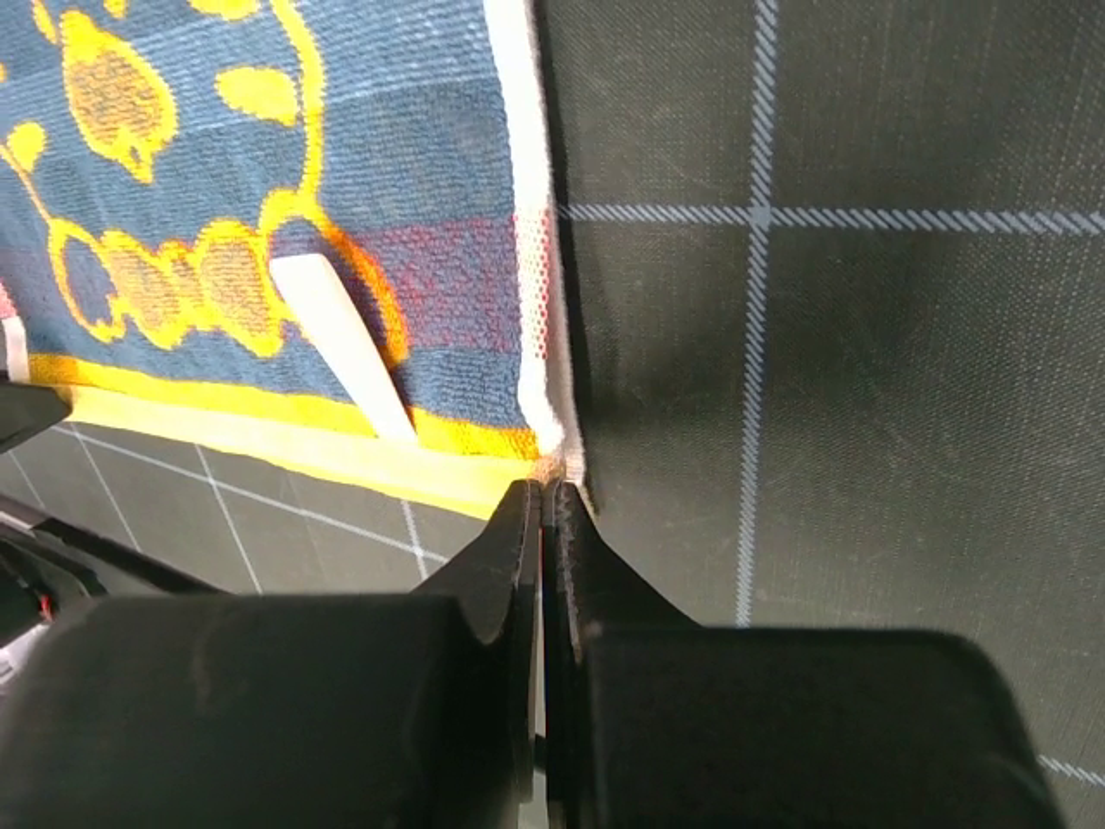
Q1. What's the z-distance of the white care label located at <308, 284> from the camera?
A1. About 16.4 cm.

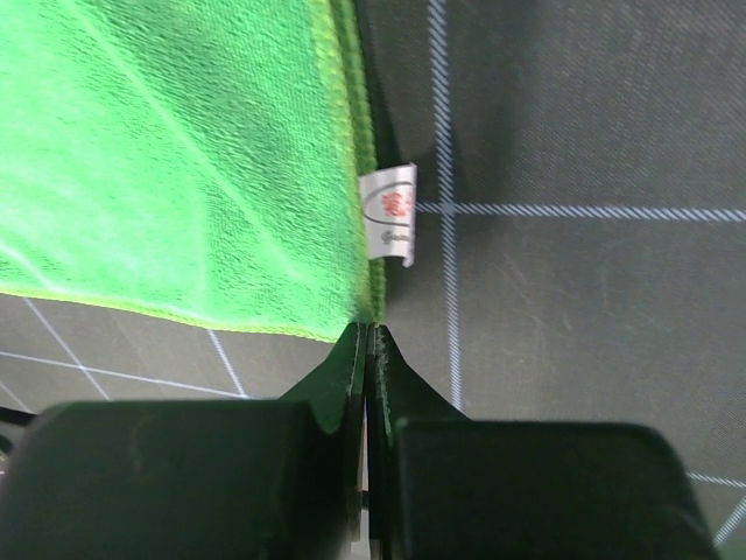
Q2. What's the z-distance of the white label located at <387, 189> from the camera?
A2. About 11.8 cm.

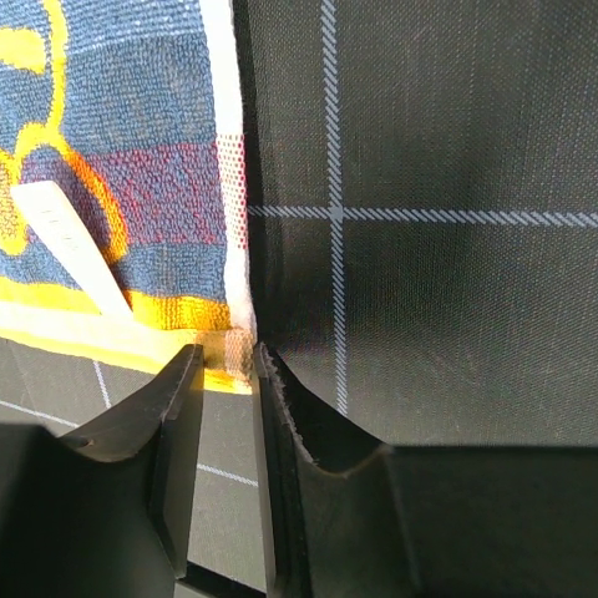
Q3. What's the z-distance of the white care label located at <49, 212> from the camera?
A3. About 15.0 cm.

